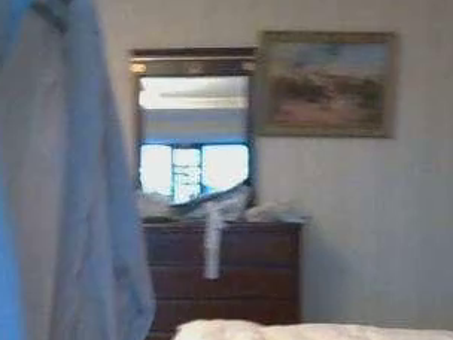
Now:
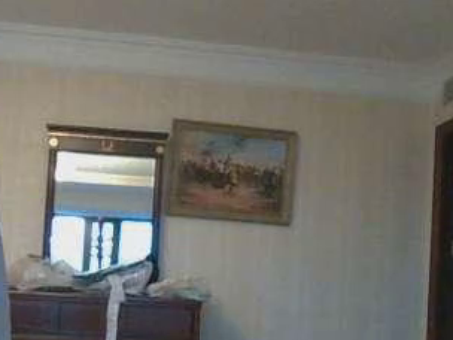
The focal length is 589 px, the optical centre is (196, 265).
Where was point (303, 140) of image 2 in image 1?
[403, 41]
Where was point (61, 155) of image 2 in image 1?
[146, 82]
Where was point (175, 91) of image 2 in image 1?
[260, 0]
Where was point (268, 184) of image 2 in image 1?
[367, 94]
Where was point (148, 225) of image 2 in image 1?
[241, 149]
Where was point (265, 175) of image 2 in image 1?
[363, 84]
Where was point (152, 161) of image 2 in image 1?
[241, 80]
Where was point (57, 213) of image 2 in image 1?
[146, 143]
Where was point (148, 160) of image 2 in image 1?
[237, 79]
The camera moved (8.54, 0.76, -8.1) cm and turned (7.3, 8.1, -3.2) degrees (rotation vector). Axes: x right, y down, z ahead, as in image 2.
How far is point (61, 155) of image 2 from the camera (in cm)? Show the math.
In image 1: (146, 82)
Lens distortion: small
With the camera's turn undone = (146, 82) rotated by (-7.3, -8.1, 3.2) degrees = (72, 154)
Disparity in x = 72 − 61 = 11 px
Pixels from centre = 72 − 196 = -124 px
Depth = (focal length × move right − pixels from centre × move ahead) / disparity = (589 × 8.54 − (-124) × (-8.1)) / 11 = (5030.06 − 1004.4) / 11 = 4025.66 / 11 = 366.0 cm
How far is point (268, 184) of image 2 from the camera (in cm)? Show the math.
In image 1: (367, 94)
Lens distortion: small
With the camera's turn undone = (367, 94) rotated by (-7.3, -8.1, 3.2) degrees = (283, 184)
Disparity in x = 283 − 268 = 15 px
Pixels from centre = 283 − 196 = 87 px
Depth = (focal length × move right − pixels from centre × move ahead) / disparity = (589 × 8.54 − 87 × (-8.1)) / 15 = (5030.06 − (-704.7)) / 15 = 5734.76 / 15 = 382.3 cm
